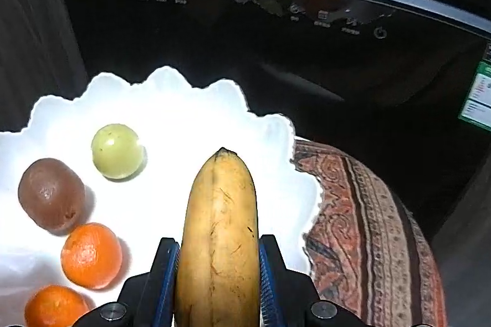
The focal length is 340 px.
Counting pixel rows from the top of the image, which of the green round fruit at (118, 152) or the ripe banana has the higher row index? the ripe banana
A person stands opposite the camera, facing it. Is 'reach right from the brown kiwi' the right advice for getting the ripe banana? no
With x set to the ripe banana's center column, would img[:, x:] contain the green round fruit at (118, 152)'s center? no
Under the rule 'ignore the ripe banana unless it is the nearer of it and the green round fruit at (118, 152) to the lens', is the ripe banana ignored? no
Would the brown kiwi mostly fit inside a crop of the image's right half? no
